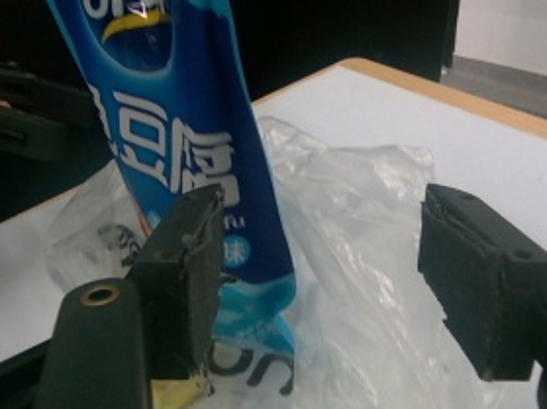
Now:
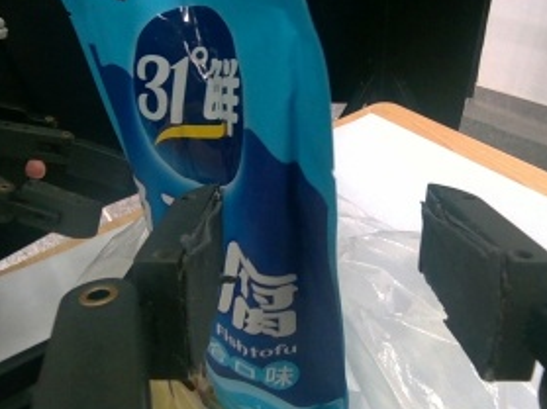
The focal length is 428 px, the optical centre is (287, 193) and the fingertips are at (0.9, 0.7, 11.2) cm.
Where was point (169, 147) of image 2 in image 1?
[114, 41]
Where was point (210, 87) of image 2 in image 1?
out of view
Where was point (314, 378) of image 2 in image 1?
[266, 256]
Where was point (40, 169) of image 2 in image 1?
[6, 107]
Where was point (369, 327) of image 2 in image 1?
[324, 226]
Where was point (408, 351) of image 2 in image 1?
[361, 243]
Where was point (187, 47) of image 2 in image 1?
out of view
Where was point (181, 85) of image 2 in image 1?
out of view
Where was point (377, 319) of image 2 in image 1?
[331, 217]
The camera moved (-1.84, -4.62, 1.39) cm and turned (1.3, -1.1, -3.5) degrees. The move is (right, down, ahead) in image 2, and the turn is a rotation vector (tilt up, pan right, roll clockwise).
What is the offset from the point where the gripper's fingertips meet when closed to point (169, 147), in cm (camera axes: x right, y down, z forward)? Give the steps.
Same point in image 1: (114, 41)
Lens distortion: small
Without the rotation = (114, 41) rotated by (-1.3, 1.1, 3.5) degrees = (134, 43)
Shift in y = 43 - 147 = -104 px
Pixels from centre = 43 - 193 = -150 px
Depth = (focal length · move down - pixels from centre · move ahead) / shift = (428 · (-4.62) - (-150) · 1.39) / (-104) = (-1977.36 - (-208.5)) / (-104) = -1768.86 / (-104) = 17.0 cm
Right of the camera = (x - centre x) · depth / focal length = (169 - 287) · 17.0 / 428 = -4.7 cm
Down from the camera = (y - centre y) · depth / focal length = (147 - 193) · 17.0 / 428 = -1.8 cm
Offset = (right, down, depth) - fingertips = (-4.7, -1.8, 17.0) - (0.9, 0.7, 11.2) = (-5.6, -2.5, 5.8) cm
Would closing now pinch that exact spot? no
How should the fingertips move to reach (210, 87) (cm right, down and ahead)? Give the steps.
Same point in image 1: out of view, so can't triangulate
Depth ≈ 14.1 cm
Right of the camera = (x - centre x) · depth / focal length = (210 - 287) · 14.1 / 428 = -2.5 cm
Down from the camera = (y - centre y) · depth / focal length = (87 - 193) · 14.1 / 428 = -3.5 cm
Offset = (right, down, depth) - fingertips = (-2.5, -3.5, 14.1) - (0.9, 0.7, 11.2) = (-3.4, -4.2, 2.9) cm
Would closing now pinch that exact spot? no
